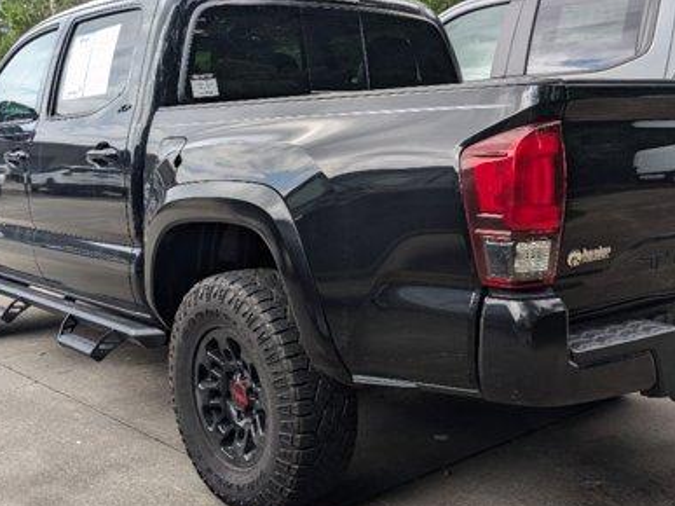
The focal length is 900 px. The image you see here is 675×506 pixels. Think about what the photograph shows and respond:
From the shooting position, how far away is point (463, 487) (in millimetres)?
3397

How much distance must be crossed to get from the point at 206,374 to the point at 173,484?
503mm

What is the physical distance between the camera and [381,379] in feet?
9.05

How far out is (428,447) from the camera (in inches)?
150

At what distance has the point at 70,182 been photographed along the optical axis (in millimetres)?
4179

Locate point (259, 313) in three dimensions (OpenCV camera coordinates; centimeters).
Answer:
(-27, 21, 305)

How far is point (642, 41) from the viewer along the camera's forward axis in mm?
5193

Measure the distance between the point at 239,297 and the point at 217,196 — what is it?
360mm

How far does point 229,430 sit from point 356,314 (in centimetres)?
91

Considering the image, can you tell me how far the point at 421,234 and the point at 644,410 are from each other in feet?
7.05

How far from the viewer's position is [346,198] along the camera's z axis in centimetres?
272

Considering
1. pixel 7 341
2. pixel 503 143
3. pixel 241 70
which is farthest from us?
pixel 7 341

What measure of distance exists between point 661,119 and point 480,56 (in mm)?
3545

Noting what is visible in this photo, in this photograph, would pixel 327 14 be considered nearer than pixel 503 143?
No

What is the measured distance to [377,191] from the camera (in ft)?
8.65

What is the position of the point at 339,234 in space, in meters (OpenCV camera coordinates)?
(0.01, -0.06, 2.73)

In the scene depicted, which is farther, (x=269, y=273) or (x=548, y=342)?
(x=269, y=273)

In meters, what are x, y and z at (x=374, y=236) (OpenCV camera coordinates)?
(0.11, -0.05, 2.65)

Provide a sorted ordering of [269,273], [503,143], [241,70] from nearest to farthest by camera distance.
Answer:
[503,143]
[269,273]
[241,70]

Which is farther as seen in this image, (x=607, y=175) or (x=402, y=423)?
(x=402, y=423)

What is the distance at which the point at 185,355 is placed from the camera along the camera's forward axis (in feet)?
11.2

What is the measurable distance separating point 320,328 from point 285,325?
229 millimetres

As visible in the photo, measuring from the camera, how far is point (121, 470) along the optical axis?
3.71 m
